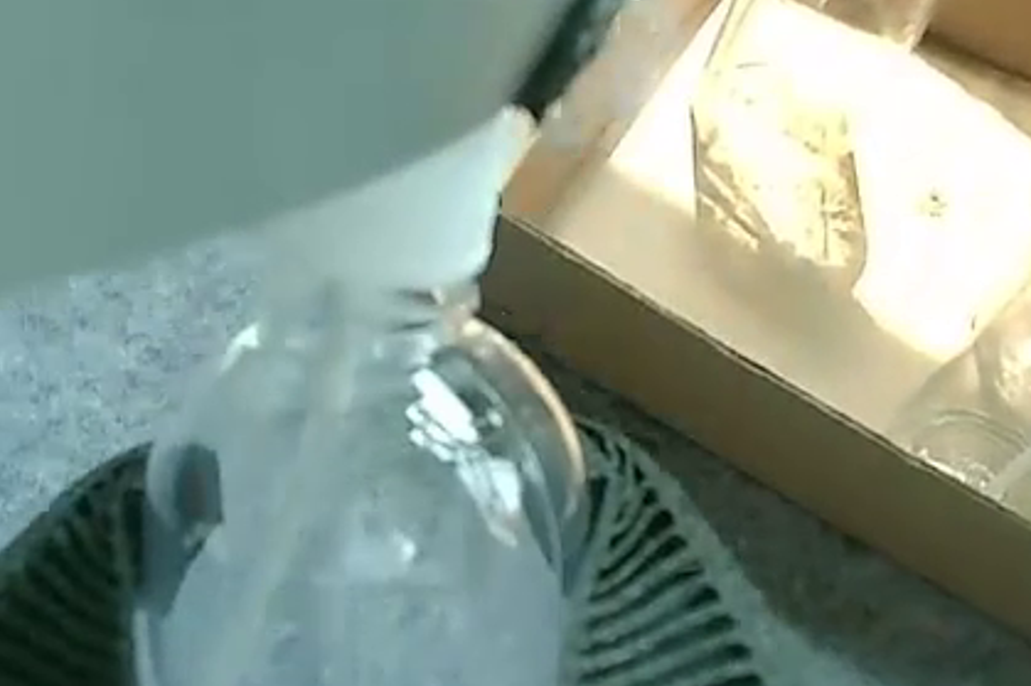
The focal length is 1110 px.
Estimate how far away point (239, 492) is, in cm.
9.7
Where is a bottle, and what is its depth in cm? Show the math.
Location: (365, 524)
Edges: (148, 472), (584, 472)
Size in the image = 584 - 148 = 436 px
True size ≈ 4.1 cm
Distance = focal length × true size / size in the image = 1110 × 4.1 / 436 = 10.4 cm
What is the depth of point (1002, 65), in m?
0.297
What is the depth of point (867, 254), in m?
0.262
